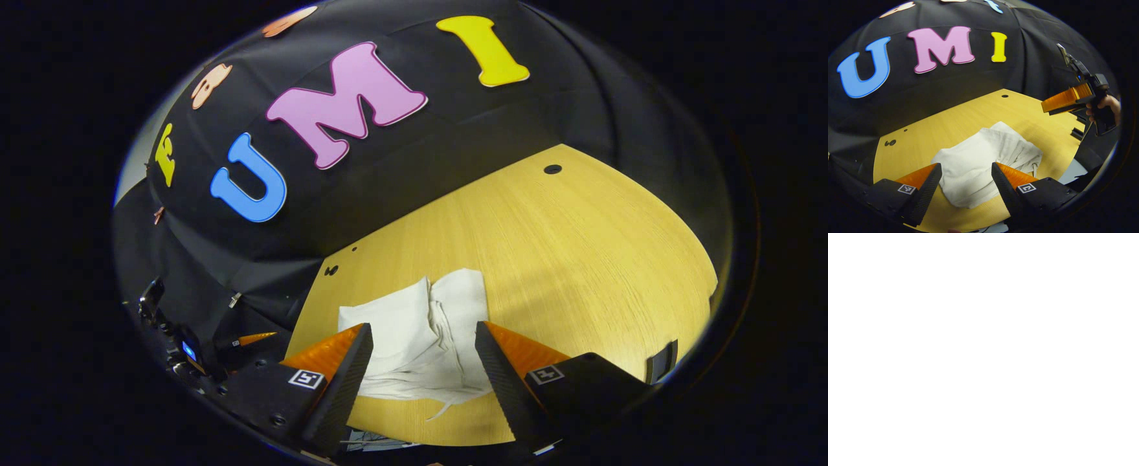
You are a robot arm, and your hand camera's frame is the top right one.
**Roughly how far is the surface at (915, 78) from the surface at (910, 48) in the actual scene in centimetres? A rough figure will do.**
About 16 centimetres

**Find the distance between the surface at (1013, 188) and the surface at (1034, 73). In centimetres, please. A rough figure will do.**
About 103 centimetres

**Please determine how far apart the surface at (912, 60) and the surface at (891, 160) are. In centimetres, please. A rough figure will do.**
About 50 centimetres

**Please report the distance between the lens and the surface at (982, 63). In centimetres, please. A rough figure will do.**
About 55 centimetres

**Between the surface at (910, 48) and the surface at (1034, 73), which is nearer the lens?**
The surface at (910, 48)

